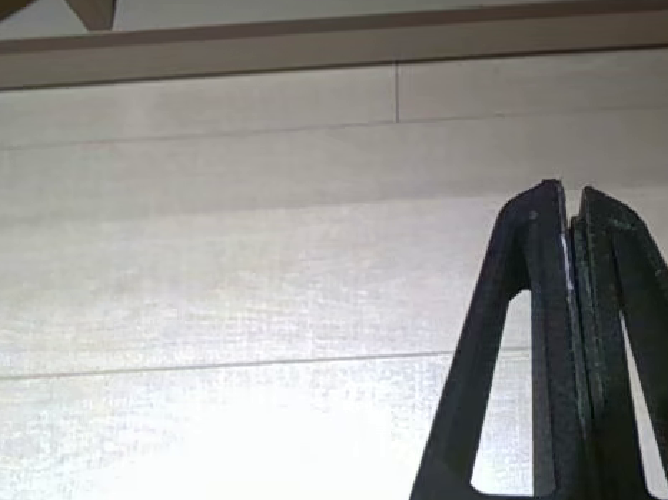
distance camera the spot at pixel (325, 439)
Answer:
685 millimeters
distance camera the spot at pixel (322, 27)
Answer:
737 millimeters
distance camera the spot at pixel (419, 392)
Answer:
689 millimeters
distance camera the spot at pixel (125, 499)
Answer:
699 millimeters
